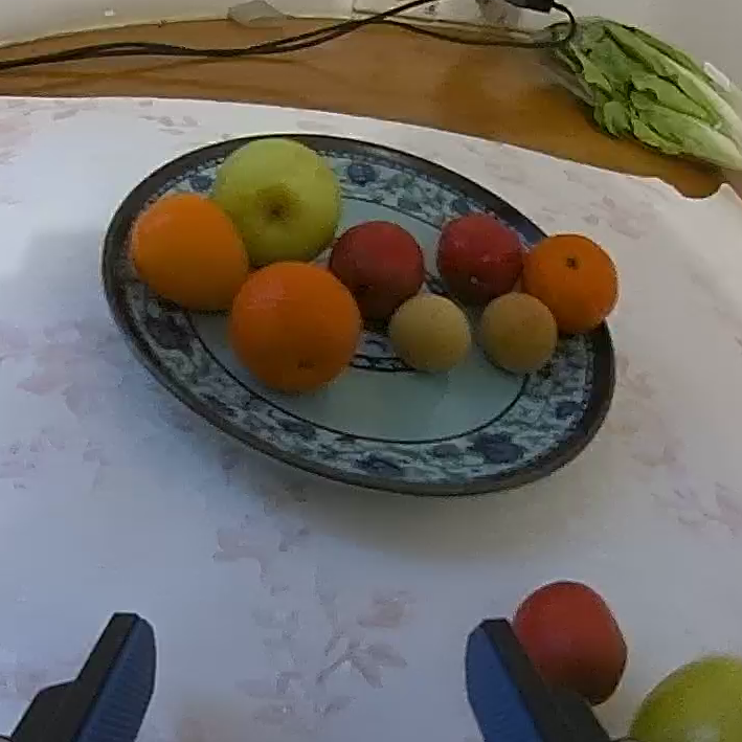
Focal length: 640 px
> Looking at the picture, what's the actual width of the orange at (294, 321)?
Edge to edge, the orange at (294, 321) spans 1.4 inches.
> Which is more close to camera, the red apple at (376, 260) or the orange at (294, 321)?
The red apple at (376, 260) and the orange at (294, 321) differ in depth, and the closer of them is the orange.
> Now find how far the red apple at (376, 260) is from the green apple at (277, 189).
As the crow flies, the green apple at (277, 189) to the red apple at (376, 260) is 1.5 inches.
